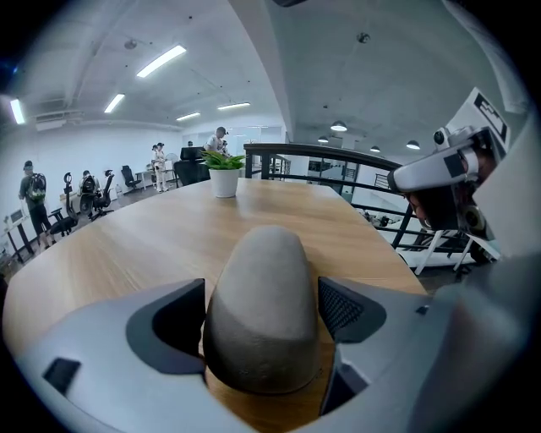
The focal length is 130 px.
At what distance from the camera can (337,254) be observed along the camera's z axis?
7.40 inches

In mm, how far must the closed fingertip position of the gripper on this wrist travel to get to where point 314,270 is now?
76

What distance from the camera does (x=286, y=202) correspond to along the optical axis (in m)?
0.426

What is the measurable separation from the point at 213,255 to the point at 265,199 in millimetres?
304

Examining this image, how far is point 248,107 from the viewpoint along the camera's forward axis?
418.5cm

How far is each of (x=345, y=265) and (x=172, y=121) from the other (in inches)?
304.86

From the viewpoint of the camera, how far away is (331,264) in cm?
16.9

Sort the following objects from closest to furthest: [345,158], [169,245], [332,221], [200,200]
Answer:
[169,245] < [332,221] < [200,200] < [345,158]

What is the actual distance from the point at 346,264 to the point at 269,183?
0.641 metres

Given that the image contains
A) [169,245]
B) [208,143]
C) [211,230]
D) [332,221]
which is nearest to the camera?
[169,245]

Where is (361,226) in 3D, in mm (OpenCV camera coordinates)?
(236, 28, 286)

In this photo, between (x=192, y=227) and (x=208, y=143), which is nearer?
(x=192, y=227)

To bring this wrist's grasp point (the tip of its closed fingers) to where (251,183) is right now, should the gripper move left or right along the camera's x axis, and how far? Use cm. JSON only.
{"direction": "left", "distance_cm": 11.0}

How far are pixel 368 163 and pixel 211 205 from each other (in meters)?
1.093

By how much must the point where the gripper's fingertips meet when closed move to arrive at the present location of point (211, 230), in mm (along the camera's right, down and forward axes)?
(-122, -24, 129)

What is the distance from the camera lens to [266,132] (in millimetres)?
4898

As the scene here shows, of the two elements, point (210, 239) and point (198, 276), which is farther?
point (210, 239)

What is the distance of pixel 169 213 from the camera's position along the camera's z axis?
29.8 centimetres

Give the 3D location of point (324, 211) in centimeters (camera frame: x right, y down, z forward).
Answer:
(16.3, -1.1, 36.2)

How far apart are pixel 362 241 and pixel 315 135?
25.892 ft

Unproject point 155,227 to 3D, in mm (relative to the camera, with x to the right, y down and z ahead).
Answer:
(-254, 28, 228)

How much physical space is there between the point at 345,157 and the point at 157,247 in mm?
1107

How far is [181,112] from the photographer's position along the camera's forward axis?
3993 mm

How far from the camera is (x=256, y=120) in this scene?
4529 mm

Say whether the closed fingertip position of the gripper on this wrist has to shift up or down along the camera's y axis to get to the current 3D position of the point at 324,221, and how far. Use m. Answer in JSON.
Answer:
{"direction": "up", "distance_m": 0.039}

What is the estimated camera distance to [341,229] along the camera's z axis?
0.266m

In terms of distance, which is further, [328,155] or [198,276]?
[328,155]
